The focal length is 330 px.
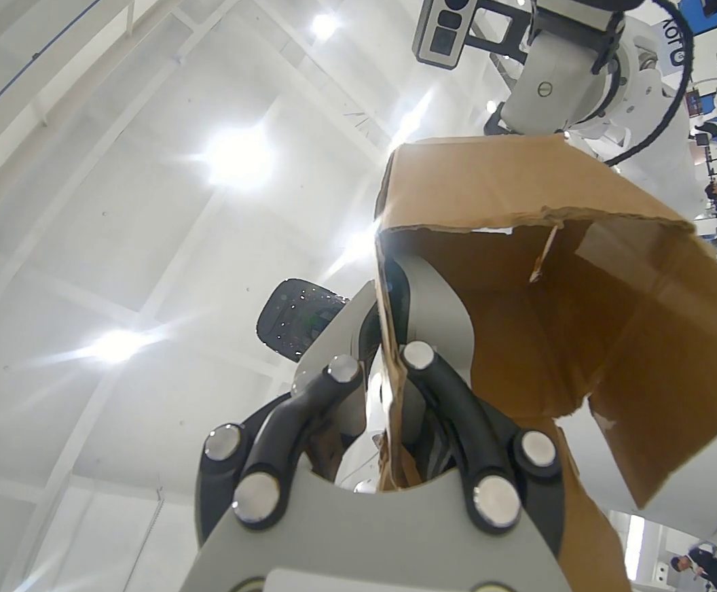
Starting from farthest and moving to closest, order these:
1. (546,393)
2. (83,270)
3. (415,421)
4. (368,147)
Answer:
(368,147) > (83,270) > (546,393) > (415,421)

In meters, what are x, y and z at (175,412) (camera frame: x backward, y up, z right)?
(-4.019, -1.395, -2.166)

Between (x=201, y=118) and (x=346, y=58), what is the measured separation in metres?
2.095

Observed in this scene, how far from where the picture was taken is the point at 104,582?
398.5cm

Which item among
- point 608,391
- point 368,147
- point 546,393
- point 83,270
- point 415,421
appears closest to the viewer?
point 415,421

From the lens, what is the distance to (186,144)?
11.820ft

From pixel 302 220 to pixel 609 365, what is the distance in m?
4.235

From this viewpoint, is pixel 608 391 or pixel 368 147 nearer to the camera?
pixel 608 391

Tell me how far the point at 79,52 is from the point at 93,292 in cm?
237.5

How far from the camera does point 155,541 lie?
414.6cm

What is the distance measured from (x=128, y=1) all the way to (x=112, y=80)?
78.2 cm

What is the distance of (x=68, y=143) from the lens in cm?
320.1

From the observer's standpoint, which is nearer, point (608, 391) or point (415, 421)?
point (415, 421)

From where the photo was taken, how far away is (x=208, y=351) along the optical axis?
4.026m

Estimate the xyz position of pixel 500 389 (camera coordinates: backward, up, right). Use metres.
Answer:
(-0.166, -0.047, 0.075)

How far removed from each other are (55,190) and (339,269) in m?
3.229

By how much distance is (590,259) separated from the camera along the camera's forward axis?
0.455 ft

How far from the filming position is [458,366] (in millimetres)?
90

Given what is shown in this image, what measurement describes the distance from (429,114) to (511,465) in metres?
5.538

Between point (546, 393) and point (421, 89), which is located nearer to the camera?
point (546, 393)

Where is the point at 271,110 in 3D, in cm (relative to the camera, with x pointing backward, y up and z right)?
(-385.9, 227.9, -101.8)

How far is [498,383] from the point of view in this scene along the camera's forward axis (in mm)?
167

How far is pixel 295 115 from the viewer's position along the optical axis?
13.004ft
